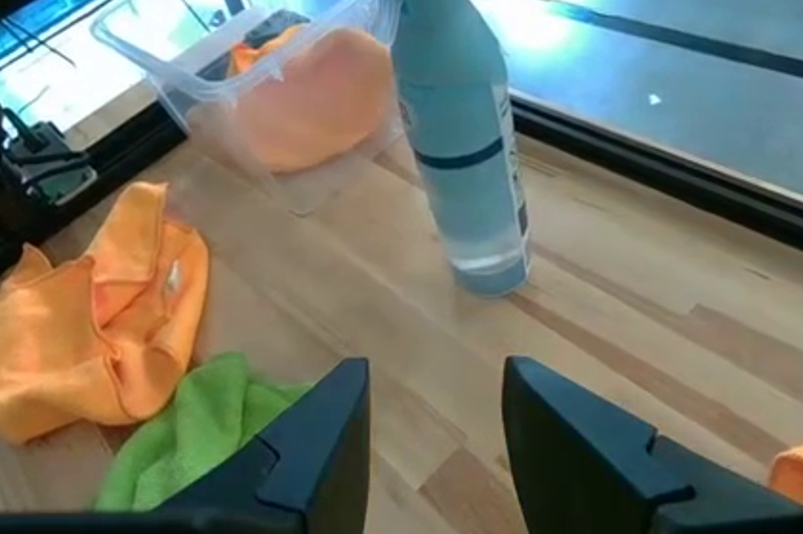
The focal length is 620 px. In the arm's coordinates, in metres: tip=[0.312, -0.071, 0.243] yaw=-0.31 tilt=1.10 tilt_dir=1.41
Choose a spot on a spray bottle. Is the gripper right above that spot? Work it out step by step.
Spray bottle: at (449, 65)
Where the gripper would land: below the picture
Offset right in the picture ~ -0.001 m
Offset up in the picture ~ 0.215 m
Picture right, in the arm's axes = (cos(yaw), sin(yaw)) = (cos(-0.31), sin(-0.31)) = (0.952, -0.305)
Picture up, in the arm's axes = (-sin(yaw), cos(yaw)) = (0.305, 0.952)
Move = offset right * picture right + offset up * picture up = -0.001 * (0.952, -0.305) + 0.215 * (0.305, 0.952) = (0.065, 0.205) m
Goal = tip + move = (0.312, -0.071) + (0.065, 0.205) = (0.377, 0.134) m
Distance to move = sqrt(0.065**2 + 0.205**2) = 0.215 m
Lined up (within 0.02 m)? 0.215 >= 0.02, so no
